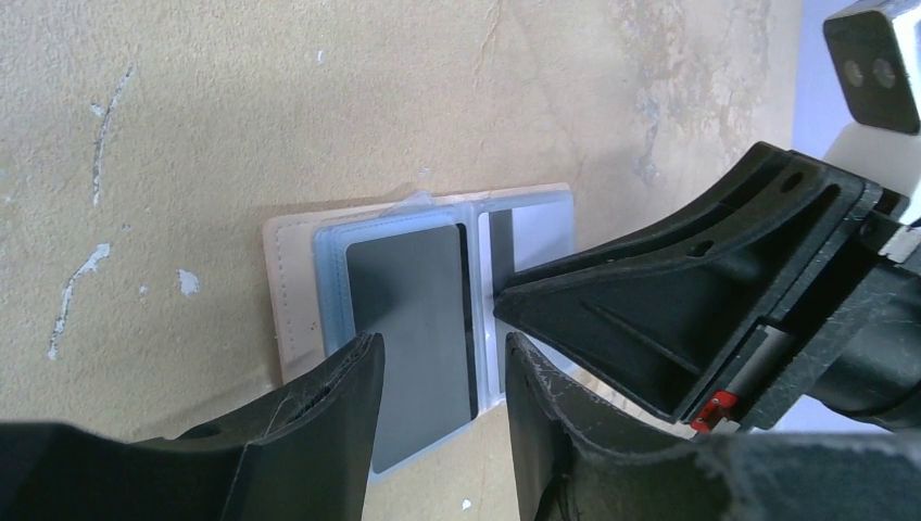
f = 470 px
How far are you from the dark grey credit card located at (413,315)? Measure from the fingertips.
=> Around 0.030m.
